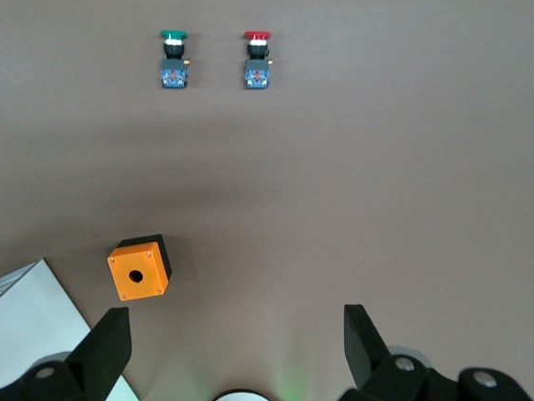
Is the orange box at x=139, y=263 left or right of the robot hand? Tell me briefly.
I'd say left.
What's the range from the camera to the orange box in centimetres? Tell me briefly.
Maybe 56.1cm.
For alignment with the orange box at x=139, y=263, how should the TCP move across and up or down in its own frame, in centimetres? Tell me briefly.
Shift 17.4cm to the left and 11.5cm down.
